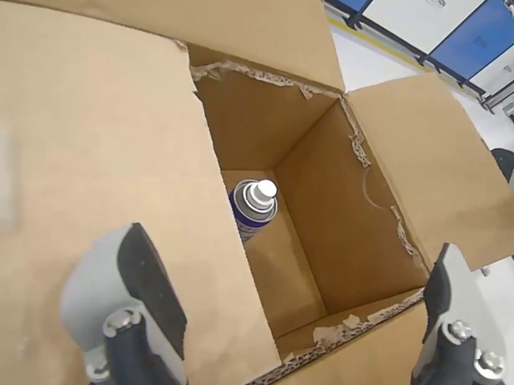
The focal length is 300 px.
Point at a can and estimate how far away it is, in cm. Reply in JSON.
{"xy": [251, 209], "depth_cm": 26.3}
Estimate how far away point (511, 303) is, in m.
2.262
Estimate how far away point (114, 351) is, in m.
0.072
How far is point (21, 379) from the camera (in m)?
0.098
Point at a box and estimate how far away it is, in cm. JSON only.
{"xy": [77, 151], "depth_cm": 13.7}
